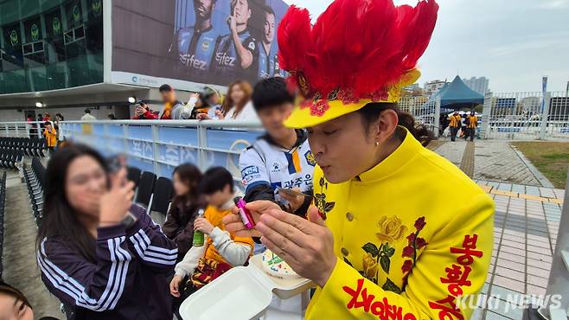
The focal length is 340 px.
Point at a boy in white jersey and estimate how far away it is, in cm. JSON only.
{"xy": [278, 152], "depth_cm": 128.9}
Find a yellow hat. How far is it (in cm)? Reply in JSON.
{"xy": [340, 104], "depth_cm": 78.3}
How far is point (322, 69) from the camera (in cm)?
78.1
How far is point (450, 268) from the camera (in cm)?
81.1
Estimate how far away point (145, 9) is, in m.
0.793
